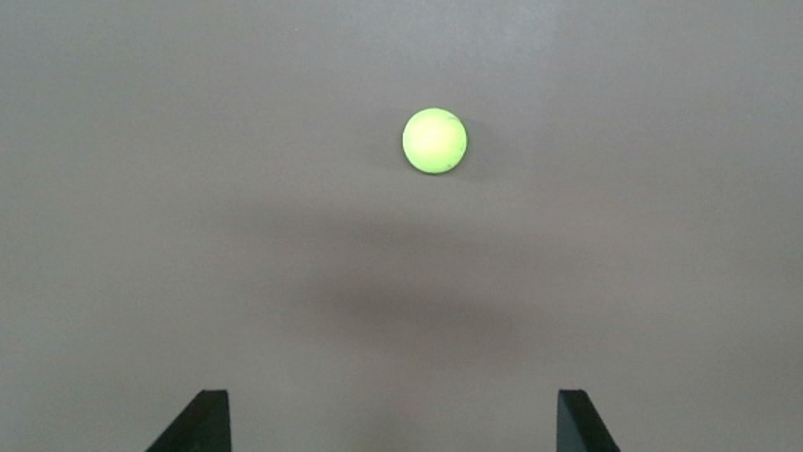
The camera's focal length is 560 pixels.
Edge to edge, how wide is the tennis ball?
Approximately 6.4 centimetres.
